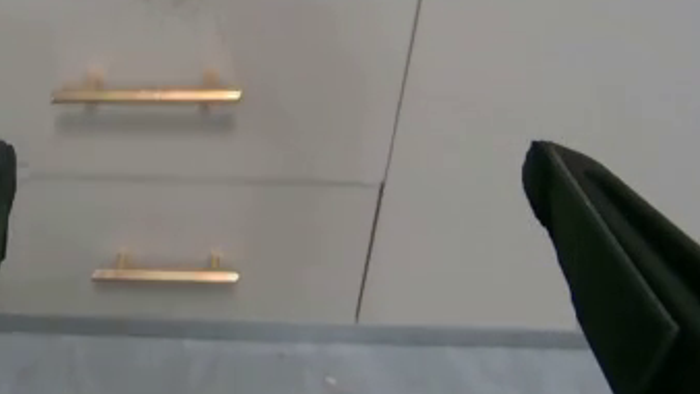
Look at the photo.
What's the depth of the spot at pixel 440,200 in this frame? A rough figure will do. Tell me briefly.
66 cm, roughly.

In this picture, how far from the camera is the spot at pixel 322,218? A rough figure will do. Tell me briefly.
About 67 cm.

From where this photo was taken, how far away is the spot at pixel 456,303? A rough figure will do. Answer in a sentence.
Its depth is about 80 cm.

